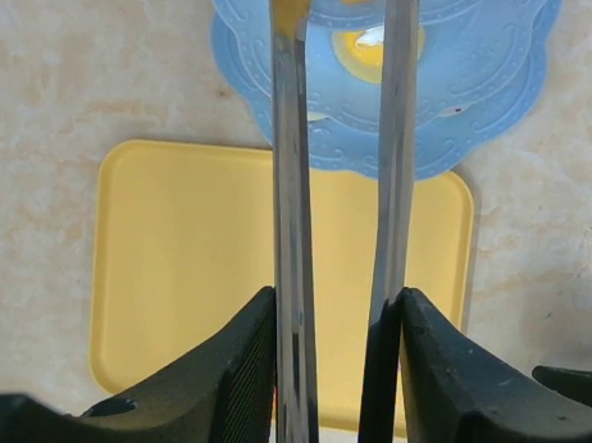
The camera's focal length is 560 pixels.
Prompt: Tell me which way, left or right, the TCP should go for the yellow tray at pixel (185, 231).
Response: Left, as far as I can tell.

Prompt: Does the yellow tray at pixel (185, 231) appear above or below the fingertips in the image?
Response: The yellow tray at pixel (185, 231) appears above the fingertips in the image.

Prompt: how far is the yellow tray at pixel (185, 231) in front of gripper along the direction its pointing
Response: 21.7 cm in the pointing direction.

